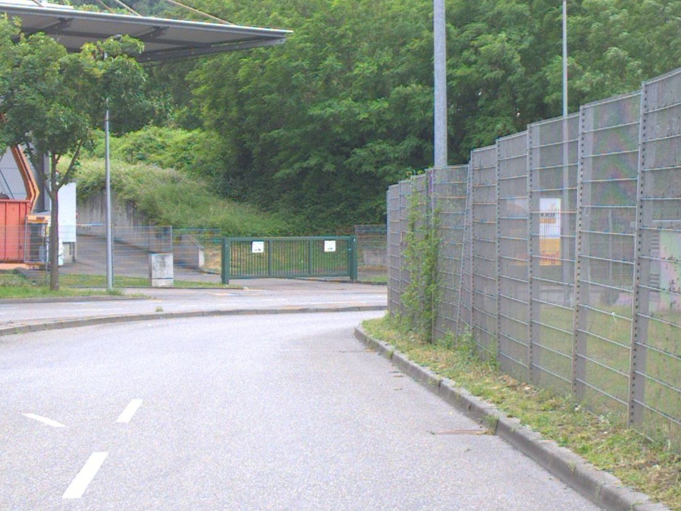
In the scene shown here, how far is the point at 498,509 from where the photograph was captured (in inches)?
500

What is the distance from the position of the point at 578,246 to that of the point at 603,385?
1798 mm

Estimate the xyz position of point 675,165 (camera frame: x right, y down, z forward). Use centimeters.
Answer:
(229, -61, 1487)

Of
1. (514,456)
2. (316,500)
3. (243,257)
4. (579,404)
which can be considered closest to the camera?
(316,500)

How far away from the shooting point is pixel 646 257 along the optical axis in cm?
1575

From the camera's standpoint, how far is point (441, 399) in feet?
71.8

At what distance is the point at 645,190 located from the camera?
15.9m

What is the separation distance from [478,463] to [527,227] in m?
7.06

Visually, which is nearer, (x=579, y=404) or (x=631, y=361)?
(x=631, y=361)

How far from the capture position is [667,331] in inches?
589

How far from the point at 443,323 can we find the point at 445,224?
1420 millimetres

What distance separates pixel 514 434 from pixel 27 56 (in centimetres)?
5016

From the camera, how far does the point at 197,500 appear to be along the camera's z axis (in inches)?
507

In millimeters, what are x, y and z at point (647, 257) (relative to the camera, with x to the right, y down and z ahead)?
(2227, 14, 15764)

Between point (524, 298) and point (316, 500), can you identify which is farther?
point (524, 298)

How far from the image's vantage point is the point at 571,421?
16.8 meters

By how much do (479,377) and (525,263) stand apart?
4.21 feet

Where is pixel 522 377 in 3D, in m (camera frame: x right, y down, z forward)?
(1.85, 1.24, 22.05)

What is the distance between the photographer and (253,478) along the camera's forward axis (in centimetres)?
1418

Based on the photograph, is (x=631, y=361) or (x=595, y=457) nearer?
(x=595, y=457)

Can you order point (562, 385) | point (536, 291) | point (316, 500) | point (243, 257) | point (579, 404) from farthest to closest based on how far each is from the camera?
1. point (243, 257)
2. point (536, 291)
3. point (562, 385)
4. point (579, 404)
5. point (316, 500)

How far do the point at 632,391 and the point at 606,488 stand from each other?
3.02 meters

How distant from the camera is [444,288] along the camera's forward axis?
30714 mm
